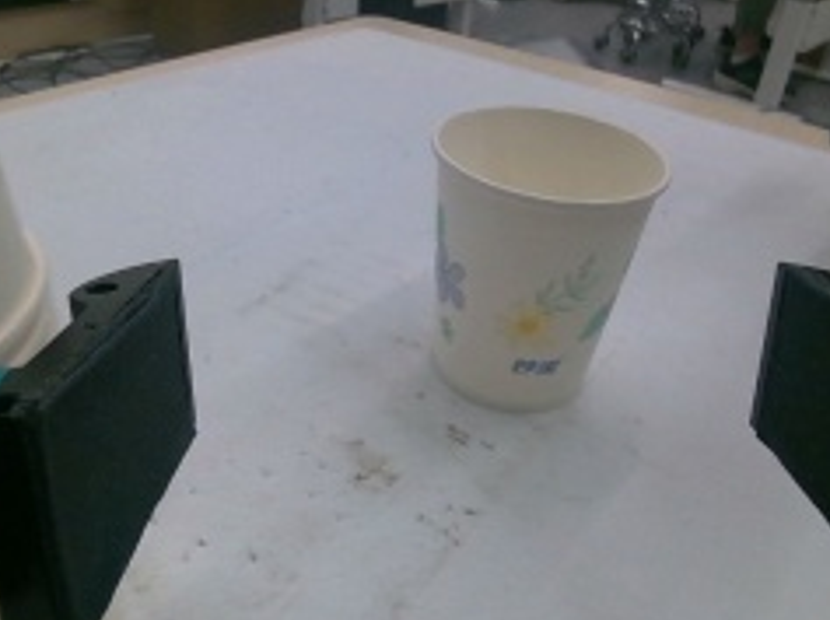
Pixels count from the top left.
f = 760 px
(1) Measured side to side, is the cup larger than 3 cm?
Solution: Yes.
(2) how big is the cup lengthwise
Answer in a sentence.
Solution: In real life, the cup is about 9.8 cm long.
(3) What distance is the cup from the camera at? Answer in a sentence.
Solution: Along the camera's viewing axis, the cup is 20.8 cm out.
